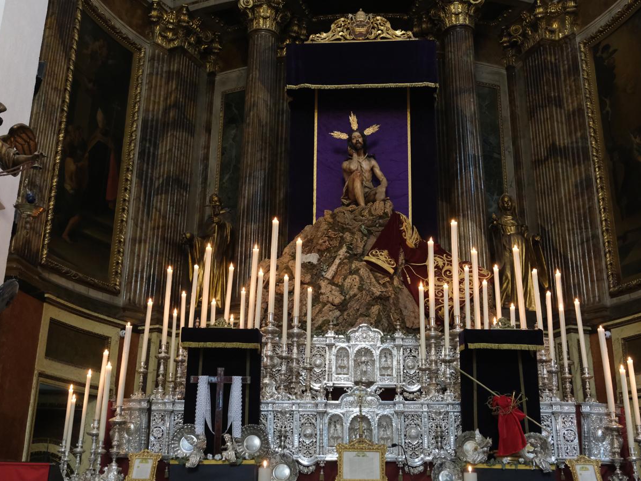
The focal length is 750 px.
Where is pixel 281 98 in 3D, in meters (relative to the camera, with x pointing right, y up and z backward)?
(-0.72, 2.63, -13.83)

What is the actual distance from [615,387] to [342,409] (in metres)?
6.15

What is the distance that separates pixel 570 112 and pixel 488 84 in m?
1.99

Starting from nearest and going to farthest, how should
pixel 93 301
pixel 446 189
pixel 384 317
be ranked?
pixel 384 317 → pixel 93 301 → pixel 446 189

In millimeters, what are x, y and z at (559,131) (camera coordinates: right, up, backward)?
(3962, 1806, -12415)

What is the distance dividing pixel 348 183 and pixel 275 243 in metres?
5.12

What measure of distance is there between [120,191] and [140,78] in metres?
2.17

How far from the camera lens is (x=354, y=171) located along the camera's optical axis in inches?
457

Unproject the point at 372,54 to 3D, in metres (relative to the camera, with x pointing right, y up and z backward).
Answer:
(0.82, 2.95, -11.82)

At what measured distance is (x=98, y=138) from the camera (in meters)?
11.9

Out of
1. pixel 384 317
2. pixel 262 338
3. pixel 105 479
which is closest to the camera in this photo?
pixel 105 479

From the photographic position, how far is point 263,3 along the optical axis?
13.3 meters

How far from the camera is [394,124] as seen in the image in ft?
41.1

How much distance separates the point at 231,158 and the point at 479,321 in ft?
28.1

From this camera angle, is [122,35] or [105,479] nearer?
[105,479]

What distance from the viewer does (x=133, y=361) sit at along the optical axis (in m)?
11.2

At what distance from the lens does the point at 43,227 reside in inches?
403

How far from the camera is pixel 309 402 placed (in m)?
5.78

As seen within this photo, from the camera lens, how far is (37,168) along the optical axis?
587cm

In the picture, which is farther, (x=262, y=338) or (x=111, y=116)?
(x=111, y=116)

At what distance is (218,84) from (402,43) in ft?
13.9

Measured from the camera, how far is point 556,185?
40.0 feet

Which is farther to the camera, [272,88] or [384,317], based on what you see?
[272,88]
